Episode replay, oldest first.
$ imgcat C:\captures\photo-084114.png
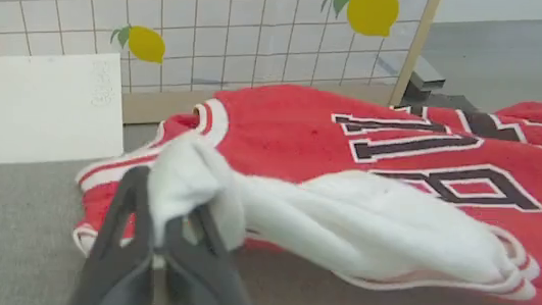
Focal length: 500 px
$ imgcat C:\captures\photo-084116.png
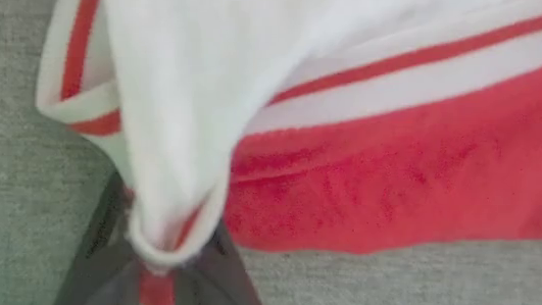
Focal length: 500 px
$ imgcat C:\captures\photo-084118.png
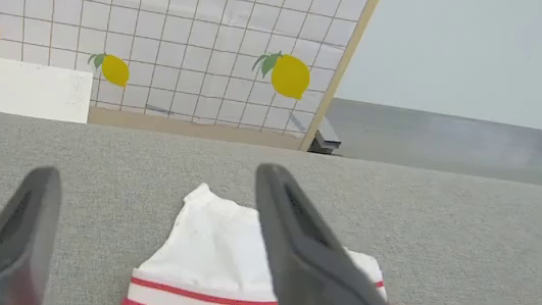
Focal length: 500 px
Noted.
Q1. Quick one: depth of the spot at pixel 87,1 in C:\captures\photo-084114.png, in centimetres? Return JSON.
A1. {"value_cm": 65.3}

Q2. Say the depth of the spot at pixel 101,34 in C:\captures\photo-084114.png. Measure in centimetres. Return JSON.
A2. {"value_cm": 69.3}

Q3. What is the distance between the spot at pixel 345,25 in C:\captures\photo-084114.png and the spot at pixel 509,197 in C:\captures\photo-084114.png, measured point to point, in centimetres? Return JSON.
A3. {"value_cm": 60.0}

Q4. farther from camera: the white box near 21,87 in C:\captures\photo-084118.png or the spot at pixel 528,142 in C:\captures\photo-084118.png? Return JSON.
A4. {"value": "spot at pixel 528,142 in C:\\captures\\photo-084118.png"}

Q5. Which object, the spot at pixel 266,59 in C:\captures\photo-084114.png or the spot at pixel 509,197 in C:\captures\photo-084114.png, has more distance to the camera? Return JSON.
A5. {"value": "spot at pixel 266,59 in C:\\captures\\photo-084114.png"}

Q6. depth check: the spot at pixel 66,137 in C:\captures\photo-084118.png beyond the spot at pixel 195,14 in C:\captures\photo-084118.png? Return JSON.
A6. {"value": false}

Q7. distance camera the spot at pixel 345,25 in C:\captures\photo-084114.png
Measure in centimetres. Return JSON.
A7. {"value_cm": 80.1}

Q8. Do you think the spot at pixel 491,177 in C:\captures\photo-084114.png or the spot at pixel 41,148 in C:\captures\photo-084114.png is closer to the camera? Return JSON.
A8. {"value": "spot at pixel 491,177 in C:\\captures\\photo-084114.png"}

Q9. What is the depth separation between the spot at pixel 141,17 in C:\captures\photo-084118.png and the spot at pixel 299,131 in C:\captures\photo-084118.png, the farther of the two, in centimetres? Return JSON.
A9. {"value_cm": 23.8}

